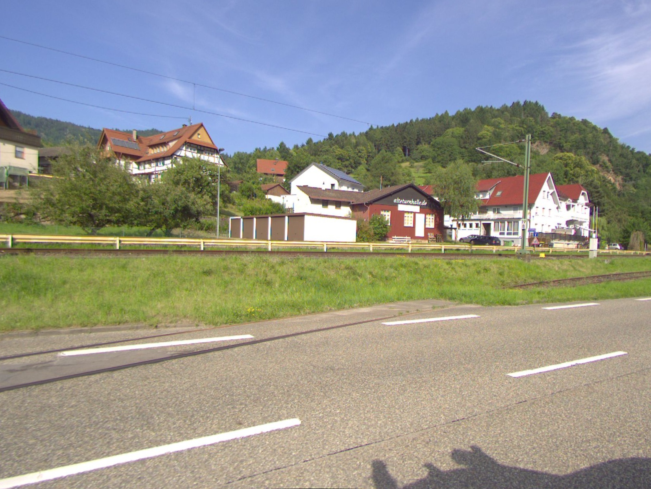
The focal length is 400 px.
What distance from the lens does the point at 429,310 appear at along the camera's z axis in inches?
406

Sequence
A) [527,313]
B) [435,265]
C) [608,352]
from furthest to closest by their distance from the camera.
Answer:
[435,265] > [527,313] > [608,352]

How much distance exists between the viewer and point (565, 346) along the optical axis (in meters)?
6.79

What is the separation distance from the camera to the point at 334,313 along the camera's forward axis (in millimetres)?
9661

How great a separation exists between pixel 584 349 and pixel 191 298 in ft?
25.5

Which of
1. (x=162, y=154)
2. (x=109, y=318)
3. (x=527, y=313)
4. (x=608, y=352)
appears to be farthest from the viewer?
(x=162, y=154)

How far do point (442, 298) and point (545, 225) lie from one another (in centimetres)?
6390

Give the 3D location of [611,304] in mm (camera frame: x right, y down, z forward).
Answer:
(8824, 1786, 12482)

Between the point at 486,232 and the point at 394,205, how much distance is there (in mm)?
22387

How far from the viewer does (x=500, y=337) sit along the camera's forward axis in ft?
24.3

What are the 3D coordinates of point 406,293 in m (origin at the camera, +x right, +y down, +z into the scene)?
(2.61, 1.52, 12.88)

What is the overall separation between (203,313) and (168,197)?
22980 mm

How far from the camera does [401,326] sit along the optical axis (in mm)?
8111

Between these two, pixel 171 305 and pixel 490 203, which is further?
pixel 490 203

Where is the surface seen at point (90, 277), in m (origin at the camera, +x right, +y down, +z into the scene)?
(-5.58, 0.75, 9.45)

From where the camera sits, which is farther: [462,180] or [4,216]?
[462,180]

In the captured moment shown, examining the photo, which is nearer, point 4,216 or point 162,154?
point 4,216

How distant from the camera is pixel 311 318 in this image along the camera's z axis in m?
8.90

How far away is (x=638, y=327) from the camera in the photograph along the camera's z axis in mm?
8771

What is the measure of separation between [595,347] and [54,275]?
10877 millimetres

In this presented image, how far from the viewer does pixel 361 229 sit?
3776cm

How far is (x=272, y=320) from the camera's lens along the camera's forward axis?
836cm

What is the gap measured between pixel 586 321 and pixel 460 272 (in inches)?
376
